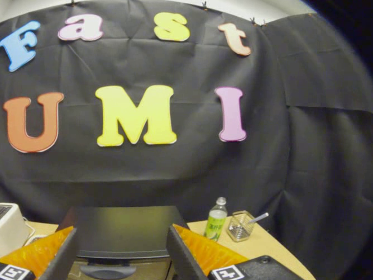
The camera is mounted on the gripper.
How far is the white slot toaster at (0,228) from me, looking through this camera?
24cm
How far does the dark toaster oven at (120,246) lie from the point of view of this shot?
28cm
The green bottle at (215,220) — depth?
52cm
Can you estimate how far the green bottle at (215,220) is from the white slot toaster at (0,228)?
65cm
